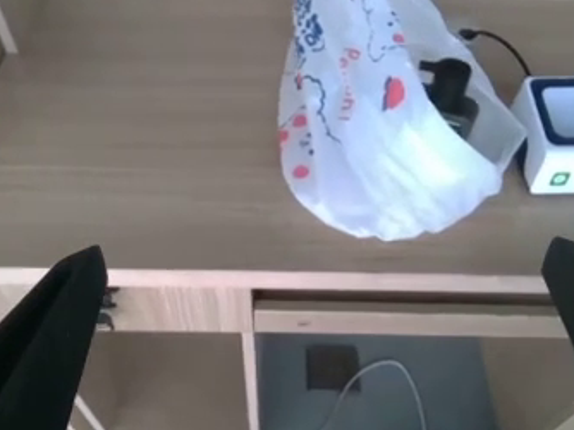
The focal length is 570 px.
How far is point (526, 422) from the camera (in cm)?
102.4
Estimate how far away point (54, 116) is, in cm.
63.2
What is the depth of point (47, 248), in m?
0.53
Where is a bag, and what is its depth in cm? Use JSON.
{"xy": [382, 138], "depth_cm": 47.7}
